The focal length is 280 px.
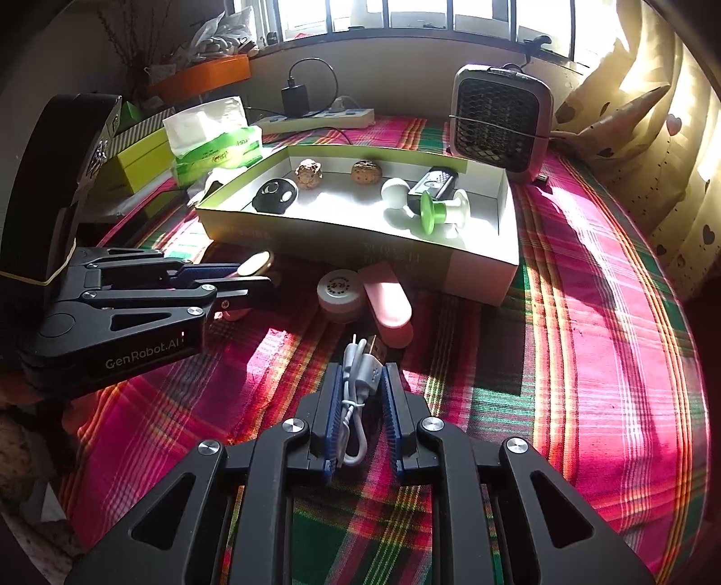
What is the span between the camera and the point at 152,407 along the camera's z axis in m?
0.125

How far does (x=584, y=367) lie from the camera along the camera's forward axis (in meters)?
0.122

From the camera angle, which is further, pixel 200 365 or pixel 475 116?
pixel 475 116

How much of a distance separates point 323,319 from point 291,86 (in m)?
0.517

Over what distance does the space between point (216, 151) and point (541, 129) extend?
0.416 meters

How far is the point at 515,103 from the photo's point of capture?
19.5 centimetres

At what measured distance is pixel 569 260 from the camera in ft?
0.588

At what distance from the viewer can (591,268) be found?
0.563 feet

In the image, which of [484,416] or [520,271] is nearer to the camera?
[484,416]

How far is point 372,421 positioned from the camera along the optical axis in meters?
0.120

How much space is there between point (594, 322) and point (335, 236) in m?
0.185

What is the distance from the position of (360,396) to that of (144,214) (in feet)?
1.298

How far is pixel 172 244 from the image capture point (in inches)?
9.14

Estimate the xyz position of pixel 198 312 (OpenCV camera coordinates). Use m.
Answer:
(-0.065, 0.004, 0.099)

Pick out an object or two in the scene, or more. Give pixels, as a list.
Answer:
- coiled white USB cable (356,383)

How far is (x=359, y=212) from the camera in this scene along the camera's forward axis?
227 mm

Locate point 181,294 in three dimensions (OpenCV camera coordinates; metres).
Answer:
(-0.080, -0.003, 0.108)

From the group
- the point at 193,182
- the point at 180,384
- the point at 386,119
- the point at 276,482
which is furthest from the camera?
the point at 386,119
